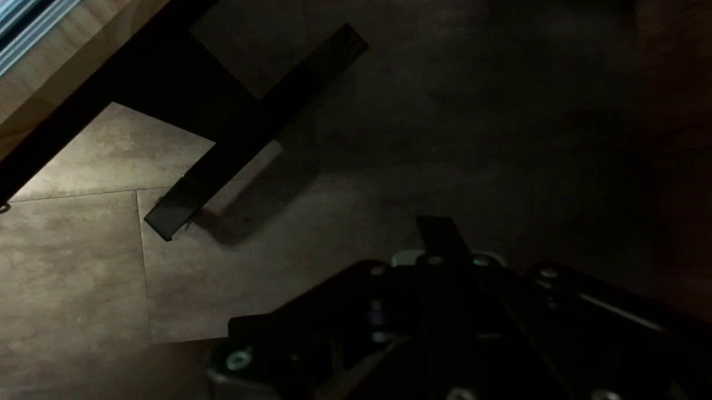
Query: What's the depth to the wooden-edged cart at [83, 60]?
Result: 30.1 cm
Query: Range to the spot at pixel [614, 40]?
Result: 108.0 cm
Query: Next: the spot at pixel [292, 144] or the spot at pixel [141, 19], which is closer to the camera?
Result: the spot at pixel [141, 19]
